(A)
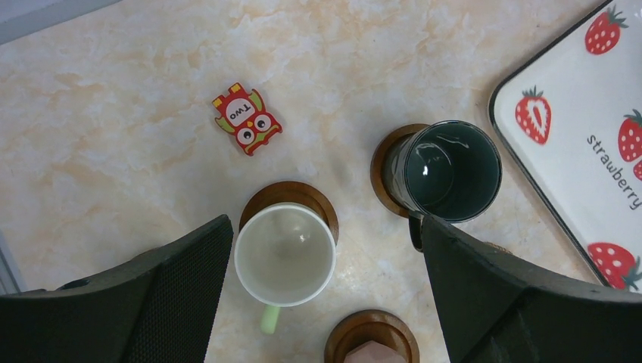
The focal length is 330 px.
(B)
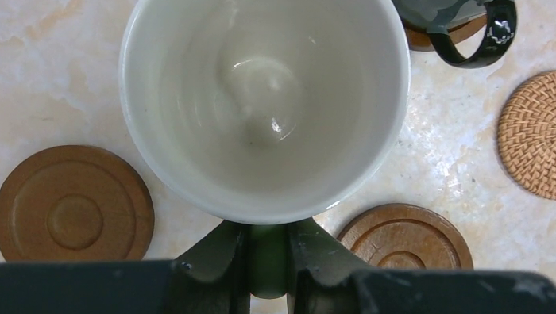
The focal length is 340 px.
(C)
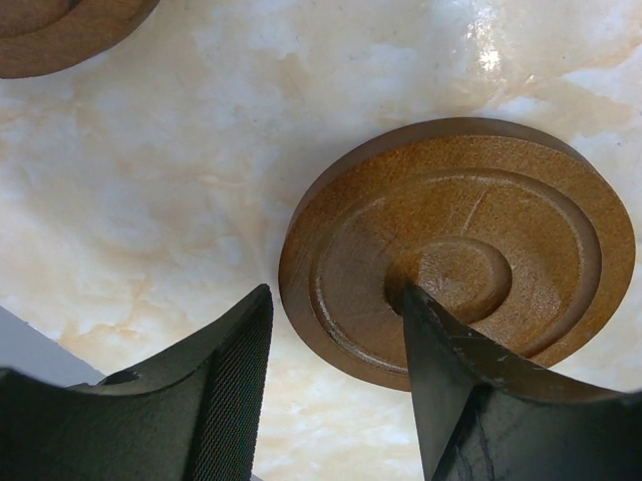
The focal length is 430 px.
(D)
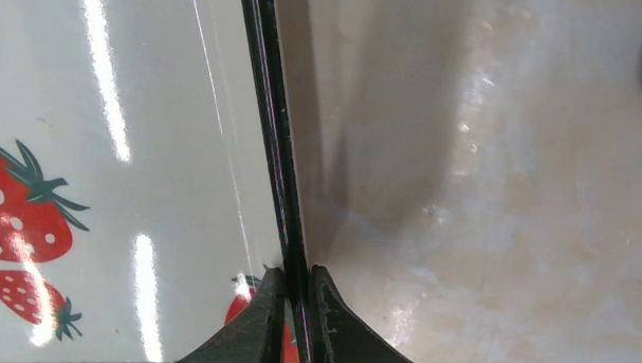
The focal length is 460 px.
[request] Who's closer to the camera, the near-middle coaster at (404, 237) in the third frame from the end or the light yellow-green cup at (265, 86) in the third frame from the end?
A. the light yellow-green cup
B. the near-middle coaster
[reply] A
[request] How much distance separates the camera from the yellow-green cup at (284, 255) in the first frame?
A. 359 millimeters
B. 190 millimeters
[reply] A
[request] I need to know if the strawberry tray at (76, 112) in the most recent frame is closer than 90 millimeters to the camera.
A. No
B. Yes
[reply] A
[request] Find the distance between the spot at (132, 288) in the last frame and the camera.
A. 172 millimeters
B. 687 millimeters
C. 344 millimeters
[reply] A
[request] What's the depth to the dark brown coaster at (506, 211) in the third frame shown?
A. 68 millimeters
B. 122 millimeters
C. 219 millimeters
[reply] B
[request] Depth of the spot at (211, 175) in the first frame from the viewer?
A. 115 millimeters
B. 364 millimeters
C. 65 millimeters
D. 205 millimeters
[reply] B
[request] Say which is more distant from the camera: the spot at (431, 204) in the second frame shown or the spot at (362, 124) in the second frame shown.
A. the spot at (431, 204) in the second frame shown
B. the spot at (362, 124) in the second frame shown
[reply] A
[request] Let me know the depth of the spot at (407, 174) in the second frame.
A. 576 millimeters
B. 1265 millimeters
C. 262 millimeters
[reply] C
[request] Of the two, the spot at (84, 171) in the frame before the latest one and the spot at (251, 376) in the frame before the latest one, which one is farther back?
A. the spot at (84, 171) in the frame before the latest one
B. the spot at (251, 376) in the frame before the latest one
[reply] A
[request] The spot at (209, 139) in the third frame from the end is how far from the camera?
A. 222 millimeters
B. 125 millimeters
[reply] B
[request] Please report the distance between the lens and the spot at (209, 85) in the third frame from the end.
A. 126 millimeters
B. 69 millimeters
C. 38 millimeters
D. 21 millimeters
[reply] A
